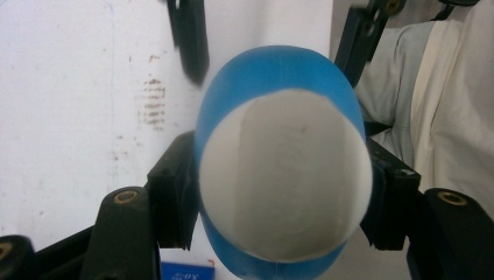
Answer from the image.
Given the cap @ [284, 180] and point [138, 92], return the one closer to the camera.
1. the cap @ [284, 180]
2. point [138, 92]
1
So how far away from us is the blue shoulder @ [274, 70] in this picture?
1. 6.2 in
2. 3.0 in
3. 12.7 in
2
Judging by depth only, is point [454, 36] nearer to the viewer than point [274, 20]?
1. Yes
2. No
2
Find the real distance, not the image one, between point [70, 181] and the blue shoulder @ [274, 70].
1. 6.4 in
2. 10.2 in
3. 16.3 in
3
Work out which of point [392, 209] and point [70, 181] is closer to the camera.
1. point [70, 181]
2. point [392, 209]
2
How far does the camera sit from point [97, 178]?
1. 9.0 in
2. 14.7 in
2
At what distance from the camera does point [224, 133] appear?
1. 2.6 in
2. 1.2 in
1
